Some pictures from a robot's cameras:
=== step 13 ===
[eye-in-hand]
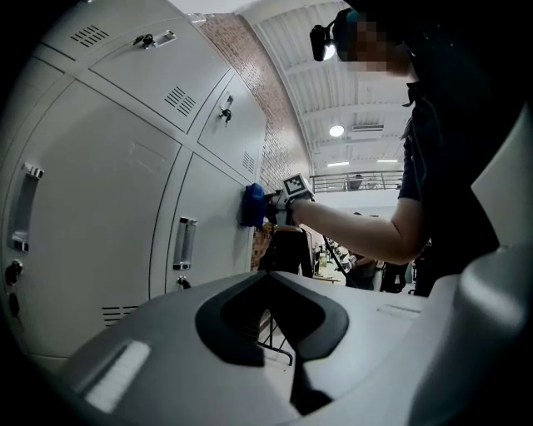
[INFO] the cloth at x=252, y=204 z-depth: 0.39m.
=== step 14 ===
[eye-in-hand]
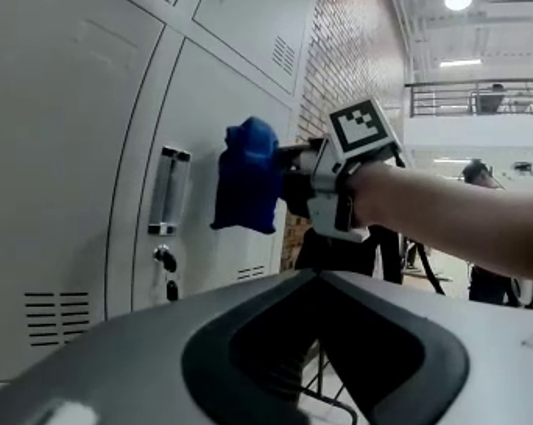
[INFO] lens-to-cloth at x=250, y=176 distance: 0.28m.
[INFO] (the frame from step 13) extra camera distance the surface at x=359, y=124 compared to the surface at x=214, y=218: 2.82m.
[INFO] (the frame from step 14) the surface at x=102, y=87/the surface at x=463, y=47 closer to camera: The surface at x=102, y=87.
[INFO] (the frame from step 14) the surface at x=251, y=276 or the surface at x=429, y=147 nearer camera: The surface at x=251, y=276.
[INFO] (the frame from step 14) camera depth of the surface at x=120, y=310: 0.27m.
